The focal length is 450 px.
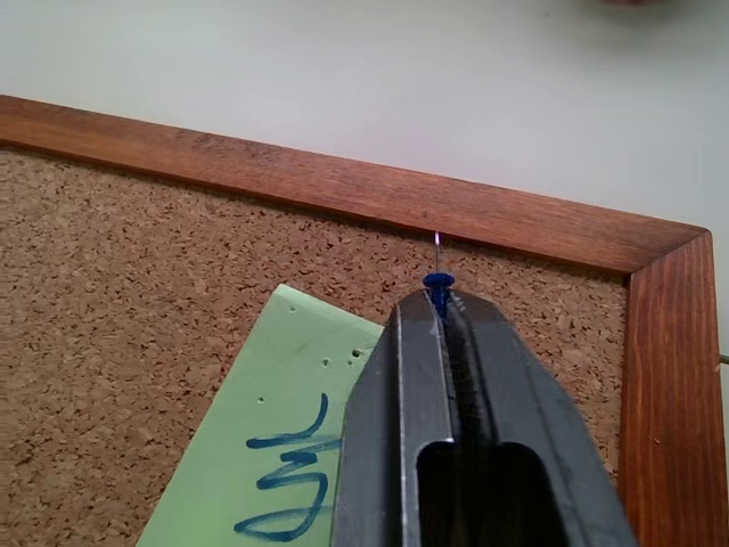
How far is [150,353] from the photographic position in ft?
0.33

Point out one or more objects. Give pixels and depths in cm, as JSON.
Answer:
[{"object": "green note", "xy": [285, 455], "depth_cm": 9.0}, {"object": "blue pushpin", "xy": [439, 283], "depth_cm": 9.9}]

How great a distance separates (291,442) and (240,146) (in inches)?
3.27

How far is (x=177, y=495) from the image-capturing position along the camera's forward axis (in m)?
0.09

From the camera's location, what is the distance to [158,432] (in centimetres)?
9.4

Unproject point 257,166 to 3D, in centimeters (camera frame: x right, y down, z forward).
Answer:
(-2.8, -3.0, 12.4)

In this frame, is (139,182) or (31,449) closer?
(31,449)

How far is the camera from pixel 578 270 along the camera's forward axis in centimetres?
10.6

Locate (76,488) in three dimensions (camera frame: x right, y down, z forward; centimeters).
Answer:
(-5.7, 4.4, 8.9)

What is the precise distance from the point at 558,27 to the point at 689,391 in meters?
0.14

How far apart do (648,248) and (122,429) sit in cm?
12.6

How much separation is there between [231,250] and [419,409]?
2.78 inches

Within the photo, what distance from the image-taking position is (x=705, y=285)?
0.10 metres

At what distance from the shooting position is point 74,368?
101 mm

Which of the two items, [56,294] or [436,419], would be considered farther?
[56,294]

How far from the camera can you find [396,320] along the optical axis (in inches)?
3.32

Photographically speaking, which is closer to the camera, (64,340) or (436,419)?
(436,419)

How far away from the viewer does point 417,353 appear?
7.3 cm
